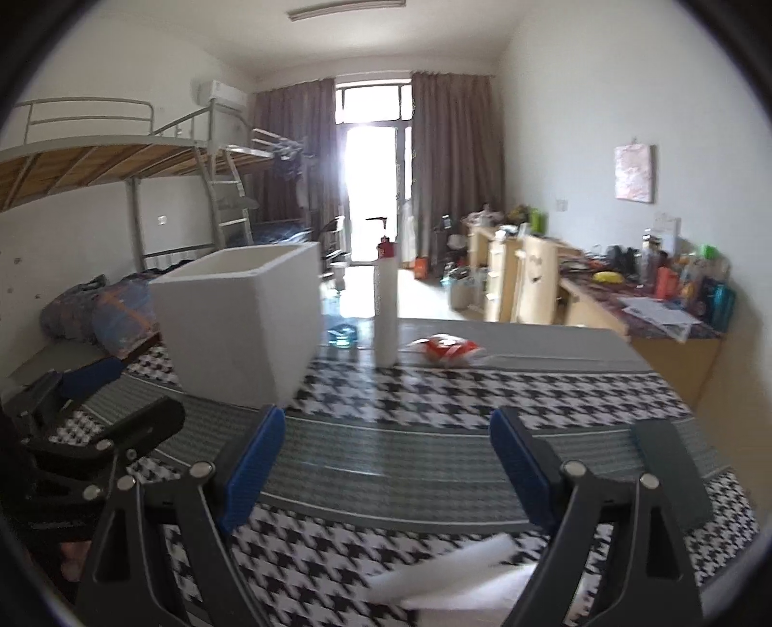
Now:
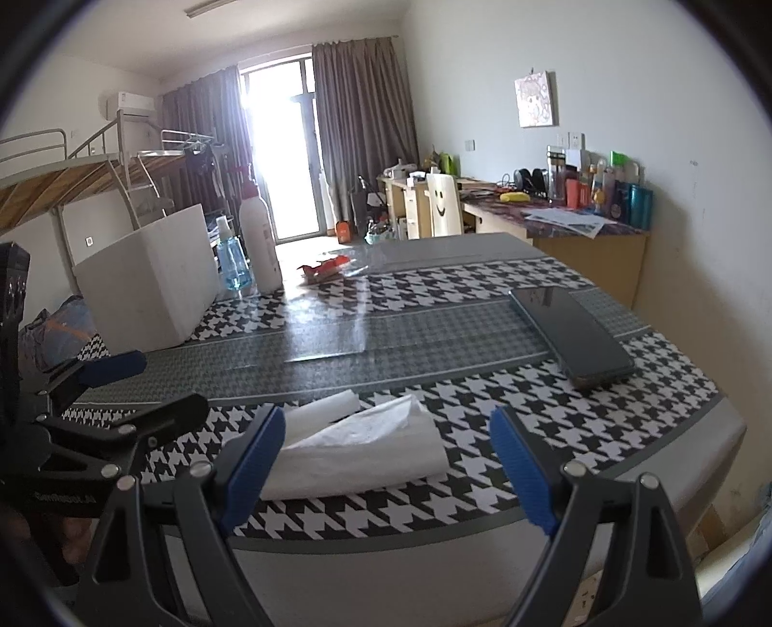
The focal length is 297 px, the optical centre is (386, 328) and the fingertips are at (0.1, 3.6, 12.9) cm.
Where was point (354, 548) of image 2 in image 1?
out of view
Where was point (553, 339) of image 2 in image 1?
[663, 483]
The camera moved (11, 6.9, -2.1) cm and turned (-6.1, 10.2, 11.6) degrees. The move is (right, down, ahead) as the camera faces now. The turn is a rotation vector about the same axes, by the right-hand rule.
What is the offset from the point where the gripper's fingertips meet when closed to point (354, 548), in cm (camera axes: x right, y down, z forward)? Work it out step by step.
Match in image 1: out of view, so can't triangulate
Estimated depth: about 12.3 cm
Right of the camera: about -1.7 cm
Down from the camera: about 11.5 cm
From the fingertips = (right, down, depth) - fingertips = (-1.7, 11.5, 12.3) - (0.1, 3.6, 12.9) = (-1.8, 7.9, -0.6) cm
If I closed now, would that point be between the fingertips? no
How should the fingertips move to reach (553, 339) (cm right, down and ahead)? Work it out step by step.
Match in image 1: (663, 483)
Lens distortion: too large to triangulate
Estimated depth: about 23.5 cm
Right of the camera: about 14.9 cm
Down from the camera: about 0.9 cm
From the fingertips = (right, down, depth) - fingertips = (14.9, 0.9, 23.5) - (0.1, 3.6, 12.9) = (14.8, -2.7, 10.6) cm
If I closed now, would that point be between the fingertips? no
